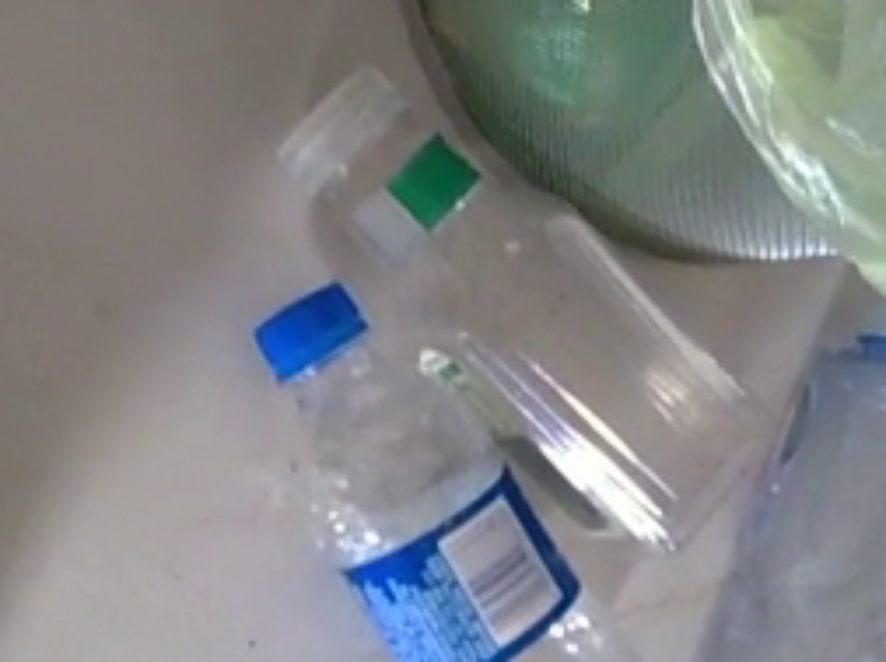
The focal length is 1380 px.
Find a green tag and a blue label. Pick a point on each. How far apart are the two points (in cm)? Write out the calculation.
Green tag: pixel (432, 180), depth ~ 39.8 cm
Blue label: pixel (457, 600), depth ~ 36.8 cm
Difference in the image plane ~ 11.2 cm
Depth difference = 39.8 - 36.8 = 3.0 cm
Distance = sqrt(difference in the image plane**2 + depth difference**2) = sqrt(11.2**2 + 3.0**2) = 11.6 cm
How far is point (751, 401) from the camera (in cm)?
40.5
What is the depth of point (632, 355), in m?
0.40
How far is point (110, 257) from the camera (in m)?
0.40
